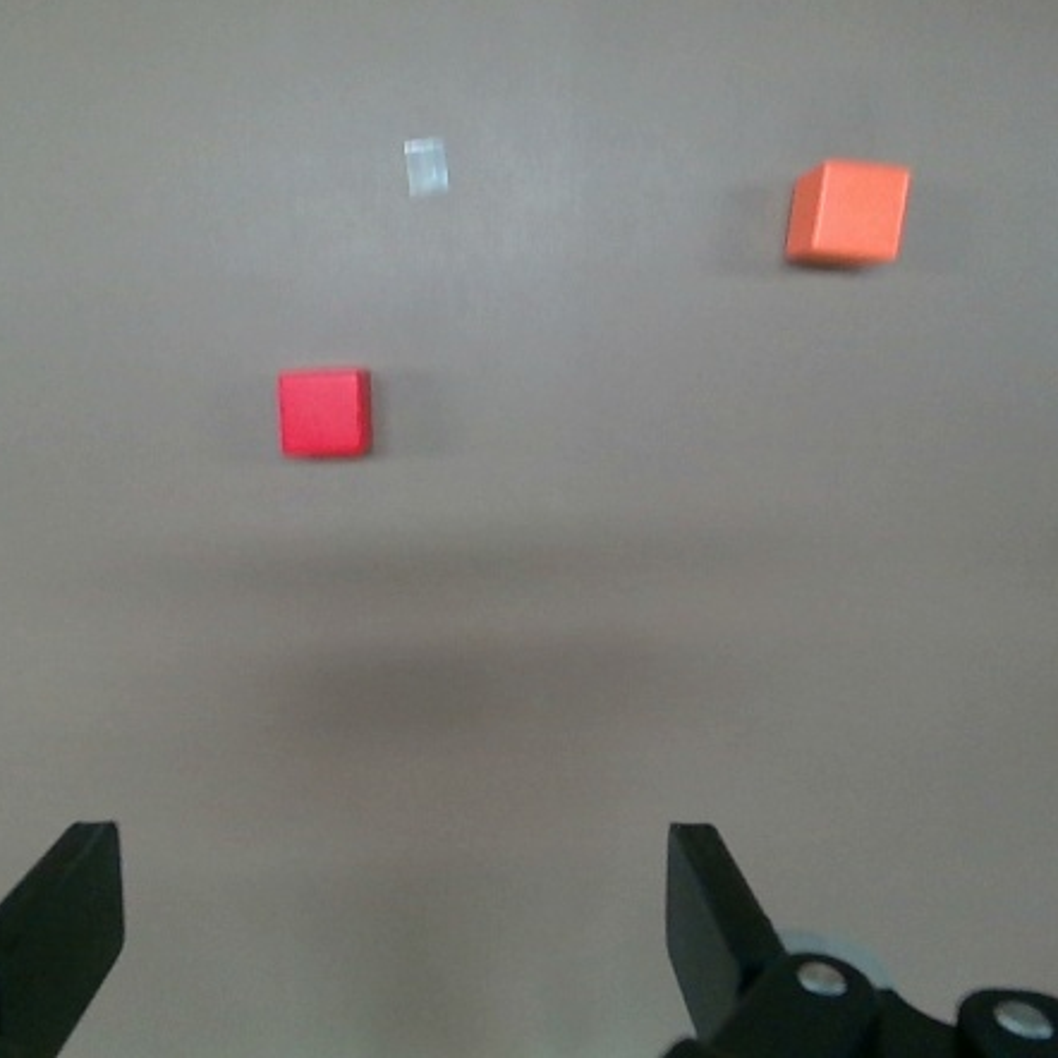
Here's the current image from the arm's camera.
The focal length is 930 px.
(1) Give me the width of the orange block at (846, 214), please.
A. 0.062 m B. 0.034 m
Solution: A
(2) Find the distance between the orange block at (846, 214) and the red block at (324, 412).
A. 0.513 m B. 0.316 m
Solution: B
